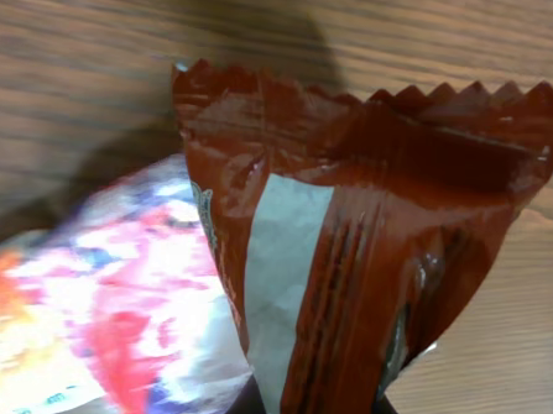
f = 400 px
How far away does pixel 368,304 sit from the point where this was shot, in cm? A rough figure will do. Pixel 368,304 sits about 6 cm away.
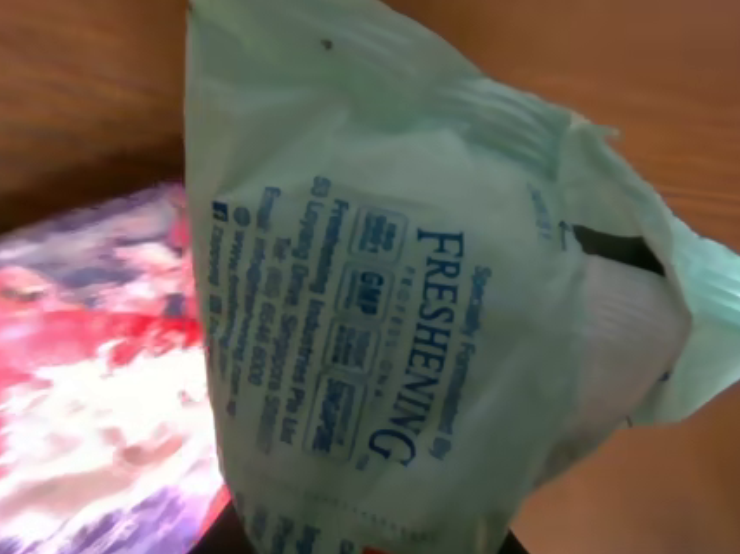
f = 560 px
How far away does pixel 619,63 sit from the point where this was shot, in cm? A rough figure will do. Pixel 619,63 sits about 26 cm away.
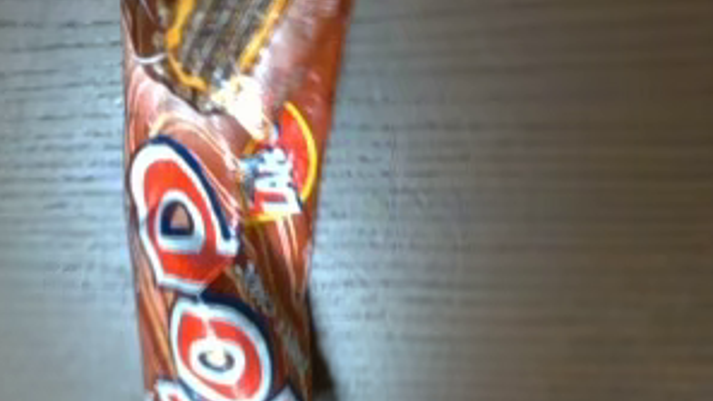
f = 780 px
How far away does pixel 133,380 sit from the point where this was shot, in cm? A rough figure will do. Pixel 133,380 sits about 21 cm away.
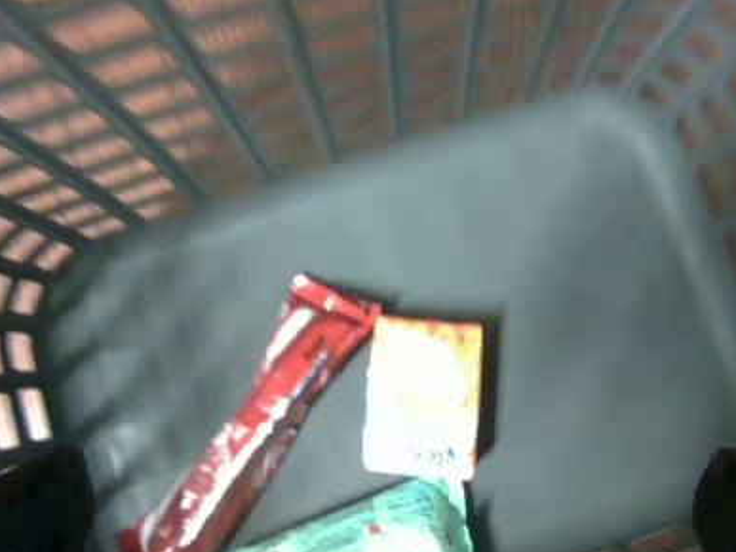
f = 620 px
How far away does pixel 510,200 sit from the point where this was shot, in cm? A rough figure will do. Pixel 510,200 sits about 34 cm away.
